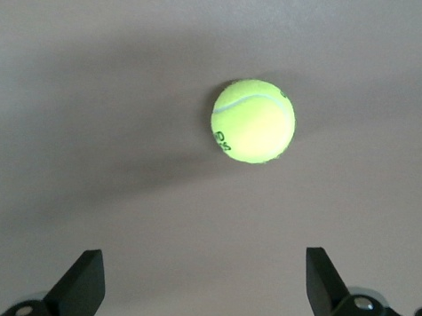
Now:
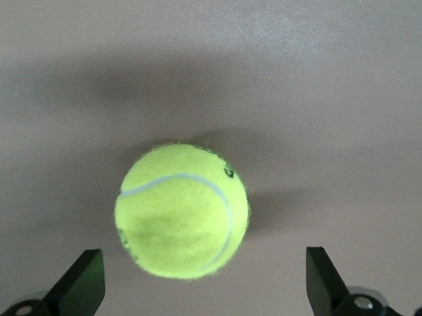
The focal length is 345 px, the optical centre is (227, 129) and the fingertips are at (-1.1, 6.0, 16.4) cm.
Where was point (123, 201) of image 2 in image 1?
[219, 113]
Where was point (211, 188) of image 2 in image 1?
[274, 102]
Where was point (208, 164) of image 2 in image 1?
[271, 89]
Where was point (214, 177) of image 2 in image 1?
[275, 96]
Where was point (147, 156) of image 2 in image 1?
[231, 87]
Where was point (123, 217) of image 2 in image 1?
[221, 123]
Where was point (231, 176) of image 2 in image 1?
[284, 96]
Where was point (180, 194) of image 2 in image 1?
[258, 106]
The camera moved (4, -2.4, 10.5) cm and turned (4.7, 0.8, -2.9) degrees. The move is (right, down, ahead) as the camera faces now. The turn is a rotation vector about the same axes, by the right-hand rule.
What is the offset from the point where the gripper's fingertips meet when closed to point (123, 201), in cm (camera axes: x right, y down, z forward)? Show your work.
In image 1: (219, 113)
Lens distortion: small
Corrected for the turn = (219, 113) rotated by (-4.7, -0.8, 2.9) degrees = (214, 141)
Parallax in x = 214 - 123 = 91 px
Pixels from centre = 214 - 227 = -13 px
Depth = (focal length · move right - pixels from centre · move ahead) / parallax = (345 · 4 - (-13) · 10.5) / 91 = (1380 - (-136.5)) / 91 = 1516.5 / 91 = 16.7 cm
Right of the camera = (x - centre x) · depth / focal length = (123 - 227) · 16.7 / 345 = -5.0 cm
Down from the camera = (y - centre y) · depth / focal length = (201 - 129) · 16.7 / 345 = 3.5 cm
From the fingertips = (right, down, depth) - fingertips = (-5.0, 3.5, 16.7) - (-1.1, 6.0, 16.4) = (-3.9, -2.5, 0.3) cm
Is that point where the fingertips would close? no
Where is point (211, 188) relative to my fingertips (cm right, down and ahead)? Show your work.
In image 1: (274, 102)
Lens distortion: small
Corrected for the turn = (274, 102) rotated by (-4.7, -0.8, 2.9) degrees = (270, 133)
Parallax in x = 270 - 211 = 59 px
Pixels from centre = 270 - 227 = 43 px
Depth = (focal length · move right - pixels from centre · move ahead) / parallax = (345 · 4 - 43 · 10.5) / 59 = (1380 - 451.5) / 59 = 928.5 / 59 = 15.7 cm
Right of the camera = (x - centre x) · depth / focal length = (211 - 227) · 15.7 / 345 = -0.7 cm
Down from the camera = (y - centre y) · depth / focal length = (188 - 129) · 15.7 / 345 = 2.7 cm
From the fingertips = (right, down, depth) - fingertips = (-0.7, 2.7, 15.7) - (-1.1, 6.0, 16.4) = (0.4, -3.3, -0.7) cm
Is that point where the fingertips would close? no
